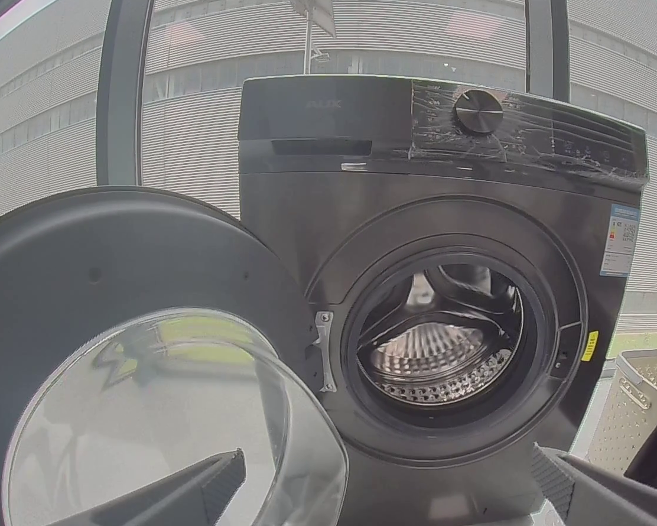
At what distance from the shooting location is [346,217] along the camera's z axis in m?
0.388

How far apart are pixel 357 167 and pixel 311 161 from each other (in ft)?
0.188

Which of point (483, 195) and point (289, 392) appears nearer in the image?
point (289, 392)

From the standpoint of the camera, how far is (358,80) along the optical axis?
35.3 cm

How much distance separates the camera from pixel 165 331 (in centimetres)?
20.9

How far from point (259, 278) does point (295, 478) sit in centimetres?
23.4

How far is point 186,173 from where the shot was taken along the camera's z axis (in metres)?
1.097

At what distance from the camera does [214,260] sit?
9.66 inches

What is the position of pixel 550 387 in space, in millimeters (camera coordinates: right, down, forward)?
(370, 205, 402)

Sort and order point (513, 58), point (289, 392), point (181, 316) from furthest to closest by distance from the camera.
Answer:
point (513, 58) → point (289, 392) → point (181, 316)

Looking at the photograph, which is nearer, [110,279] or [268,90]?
[110,279]

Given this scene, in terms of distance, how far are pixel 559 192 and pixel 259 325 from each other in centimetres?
40.8

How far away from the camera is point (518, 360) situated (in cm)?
44.8

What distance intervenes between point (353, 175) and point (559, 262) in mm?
313

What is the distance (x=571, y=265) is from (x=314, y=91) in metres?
0.424

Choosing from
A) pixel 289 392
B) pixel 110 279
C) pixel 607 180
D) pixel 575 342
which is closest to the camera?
pixel 110 279

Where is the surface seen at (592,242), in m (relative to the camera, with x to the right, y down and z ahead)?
(0.375, -0.041, 0.343)

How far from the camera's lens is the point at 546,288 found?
1.235 feet

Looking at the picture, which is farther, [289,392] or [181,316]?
[289,392]

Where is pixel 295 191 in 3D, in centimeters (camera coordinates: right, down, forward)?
(-4.2, -9.0, 38.9)

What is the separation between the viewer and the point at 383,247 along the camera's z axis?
1.296 feet

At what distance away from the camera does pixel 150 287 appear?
0.200 m

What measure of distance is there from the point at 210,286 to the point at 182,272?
29 mm
